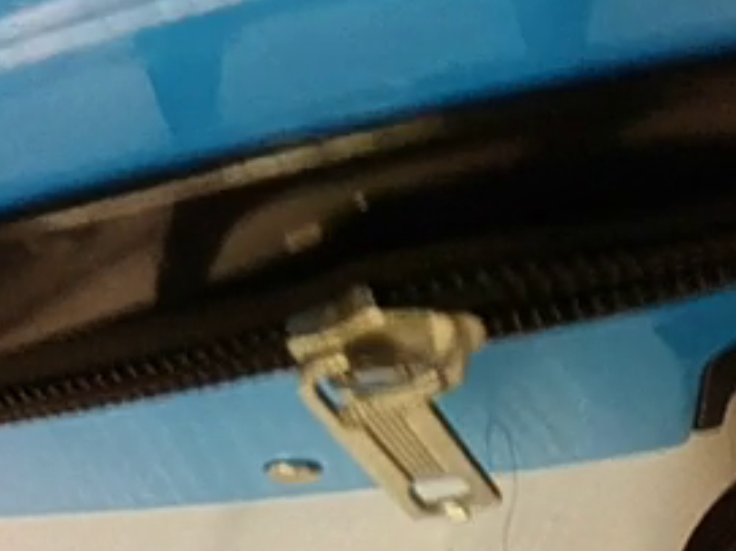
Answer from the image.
Between point [560, 536] and point [699, 183], the more distant from the lens is point [560, 536].
As far as I can tell, point [465, 23] is seven centimetres from the camera.
The depth of point [389, 226] is nine centimetres.
Relative to the camera, point [655, 259] sits at a depth of nine centimetres.
From the lens, point [248, 207] is about nine centimetres away.
Seen from the camera, point [471, 128] lies at a depth of eight centimetres.
